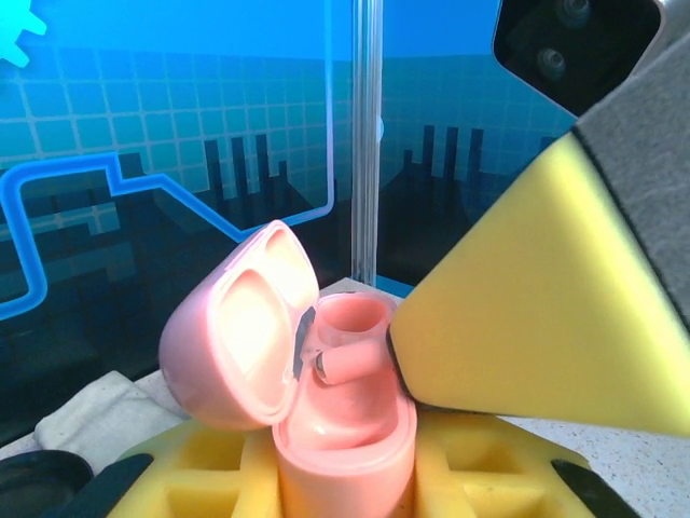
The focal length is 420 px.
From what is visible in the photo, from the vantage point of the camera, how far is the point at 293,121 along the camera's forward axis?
66.9 cm

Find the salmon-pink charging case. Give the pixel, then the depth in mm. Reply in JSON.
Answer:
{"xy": [345, 449], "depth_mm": 60}

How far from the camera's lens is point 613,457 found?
1.437ft

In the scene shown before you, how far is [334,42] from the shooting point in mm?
692

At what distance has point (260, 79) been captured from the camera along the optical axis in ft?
1.982

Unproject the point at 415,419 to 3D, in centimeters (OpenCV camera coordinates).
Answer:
(1.1, 2.4, 6.2)

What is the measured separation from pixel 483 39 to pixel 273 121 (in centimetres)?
33.4

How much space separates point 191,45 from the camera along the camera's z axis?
518 millimetres

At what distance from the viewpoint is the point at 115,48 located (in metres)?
0.456

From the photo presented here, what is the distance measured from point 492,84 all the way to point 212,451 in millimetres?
672

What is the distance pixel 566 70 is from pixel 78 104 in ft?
1.605

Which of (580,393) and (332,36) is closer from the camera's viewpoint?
(580,393)

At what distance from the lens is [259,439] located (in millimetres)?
64

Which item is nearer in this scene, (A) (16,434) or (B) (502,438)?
(B) (502,438)

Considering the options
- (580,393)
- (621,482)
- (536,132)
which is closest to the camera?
(580,393)

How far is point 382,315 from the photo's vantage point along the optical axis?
0.100 m

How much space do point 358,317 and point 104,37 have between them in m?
0.500

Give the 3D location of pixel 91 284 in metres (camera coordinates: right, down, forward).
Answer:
(-0.302, 0.031, 0.496)
